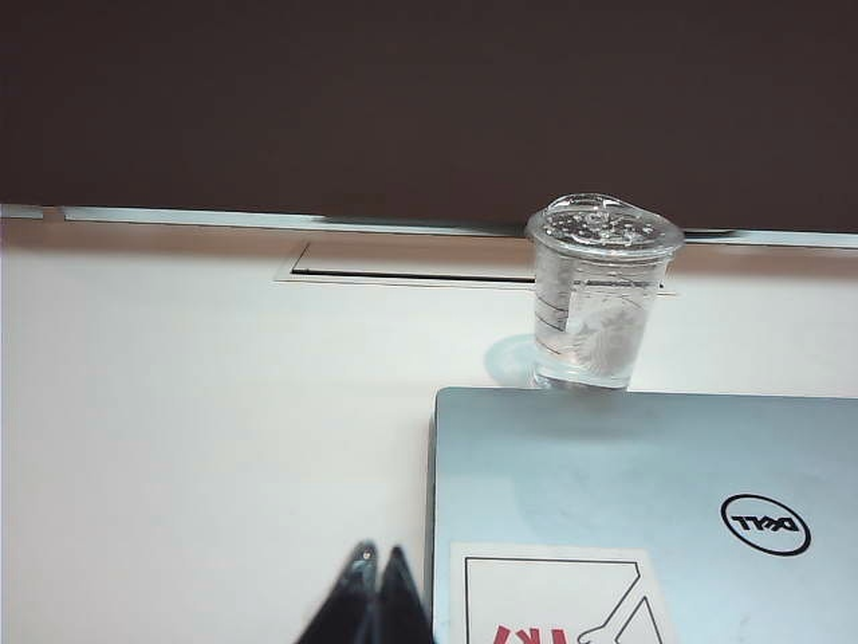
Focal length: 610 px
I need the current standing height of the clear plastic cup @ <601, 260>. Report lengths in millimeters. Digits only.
127

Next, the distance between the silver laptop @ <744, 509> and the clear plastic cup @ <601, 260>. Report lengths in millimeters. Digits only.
150

